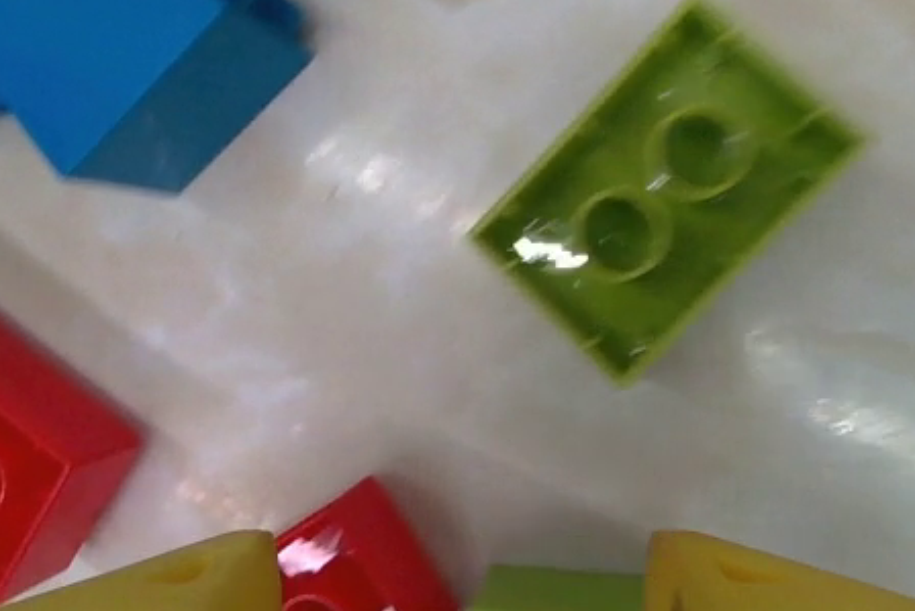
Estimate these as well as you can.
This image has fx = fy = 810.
Question: Counting pixel columns from the left edge, does the lime green brick at (705, 146) come before the middle column?
Answer: no

Question: Going straight to the blue lego at (137, 39) from the lime green brick at (705, 146), does the wrist move toward the image's left or right side?
Answer: left

Question: To get the blue lego at (137, 39) out of the picture by the longest sideways route, do I slide it right or left?
Answer: right

